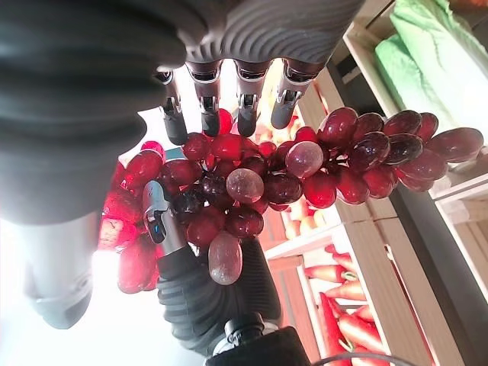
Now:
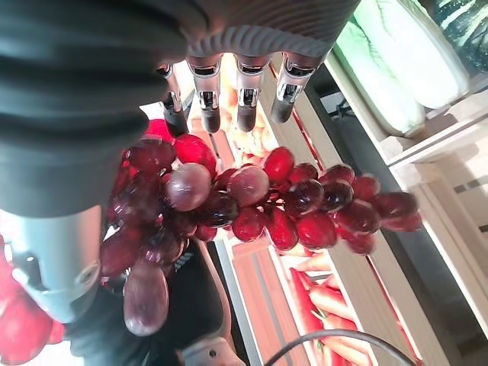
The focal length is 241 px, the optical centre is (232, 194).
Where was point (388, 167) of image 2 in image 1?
[434, 201]
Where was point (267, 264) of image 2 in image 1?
[294, 286]
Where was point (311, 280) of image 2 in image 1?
[341, 308]
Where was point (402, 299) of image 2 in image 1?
[439, 341]
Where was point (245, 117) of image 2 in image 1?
moved
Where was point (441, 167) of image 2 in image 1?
out of view
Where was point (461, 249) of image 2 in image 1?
out of view
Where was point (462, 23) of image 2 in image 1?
out of view
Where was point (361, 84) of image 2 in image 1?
hidden
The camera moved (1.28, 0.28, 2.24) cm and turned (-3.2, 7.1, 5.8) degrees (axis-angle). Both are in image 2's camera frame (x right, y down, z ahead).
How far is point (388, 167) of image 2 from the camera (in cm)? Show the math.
Same point in image 1: (434, 201)
Lens distortion: small
With the camera's turn undone = (434, 201) rotated by (3.2, -7.1, -5.8) degrees = (387, 170)
Shift in y = 170 - 167 = 3 px, too small to triangulate
Estimated depth: about 39.5 cm
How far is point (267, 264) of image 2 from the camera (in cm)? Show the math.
Same point in image 1: (294, 286)
Lens distortion: small
With the camera's turn undone = (294, 286) rotated by (3.2, -7.1, -5.8) degrees = (270, 264)
Shift in x = 270 - 267 = 3 px, too small to triangulate
Estimated depth: about 68.6 cm
